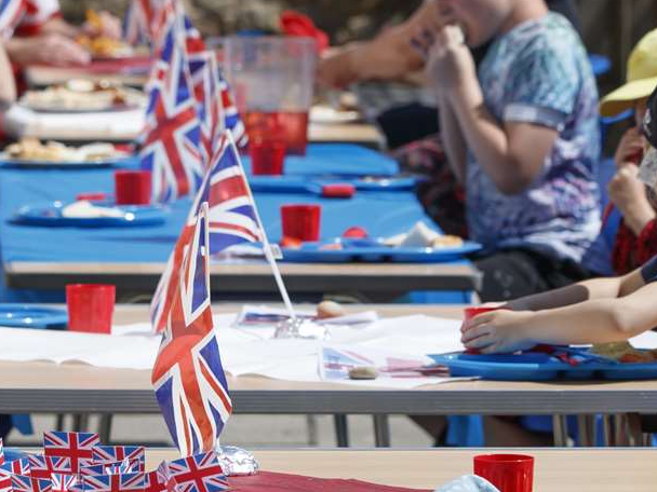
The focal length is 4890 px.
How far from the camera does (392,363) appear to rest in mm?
8846

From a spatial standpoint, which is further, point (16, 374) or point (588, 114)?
point (588, 114)

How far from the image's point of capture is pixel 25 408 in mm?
8196

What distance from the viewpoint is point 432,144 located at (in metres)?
14.6

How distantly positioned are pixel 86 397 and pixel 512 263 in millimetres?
3725

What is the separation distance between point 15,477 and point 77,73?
12.8 m

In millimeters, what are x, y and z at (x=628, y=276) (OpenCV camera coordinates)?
(568, 58, 9276)

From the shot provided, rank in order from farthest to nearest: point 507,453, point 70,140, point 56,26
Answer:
point 56,26 > point 70,140 > point 507,453

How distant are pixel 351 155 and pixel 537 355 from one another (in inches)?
245

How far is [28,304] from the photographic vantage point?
10.4 m

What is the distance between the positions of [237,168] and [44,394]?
111 cm

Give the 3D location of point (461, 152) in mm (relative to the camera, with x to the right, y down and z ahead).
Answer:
(347, -243, 12729)

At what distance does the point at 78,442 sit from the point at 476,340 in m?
2.44

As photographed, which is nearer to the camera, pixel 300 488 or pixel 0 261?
pixel 300 488

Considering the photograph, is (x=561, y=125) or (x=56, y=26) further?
(x=56, y=26)

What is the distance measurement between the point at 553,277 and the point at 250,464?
15.1ft

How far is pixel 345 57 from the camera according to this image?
17.8 m

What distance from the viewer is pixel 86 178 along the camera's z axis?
13554 mm

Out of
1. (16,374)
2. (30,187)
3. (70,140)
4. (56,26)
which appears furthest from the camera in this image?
(56,26)

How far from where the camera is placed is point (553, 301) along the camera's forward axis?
9.28 m

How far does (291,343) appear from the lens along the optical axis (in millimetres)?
9287

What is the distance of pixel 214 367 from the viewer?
680 cm

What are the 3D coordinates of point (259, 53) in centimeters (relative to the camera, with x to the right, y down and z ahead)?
(-21, -58, 1468)
